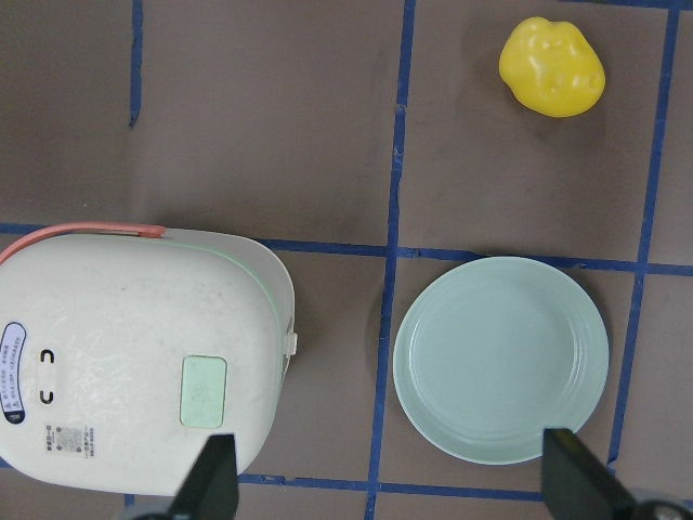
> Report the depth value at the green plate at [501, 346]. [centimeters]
48.7 centimeters
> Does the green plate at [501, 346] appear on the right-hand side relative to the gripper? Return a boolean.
True
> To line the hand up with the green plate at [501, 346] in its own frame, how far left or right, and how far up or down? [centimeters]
Right 13.5 centimeters and down 6.1 centimeters
